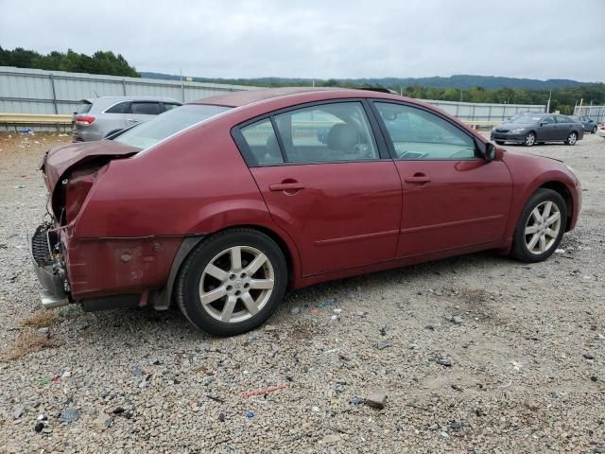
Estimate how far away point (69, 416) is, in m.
2.502
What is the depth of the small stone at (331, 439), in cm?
235.4
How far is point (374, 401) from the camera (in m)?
2.613
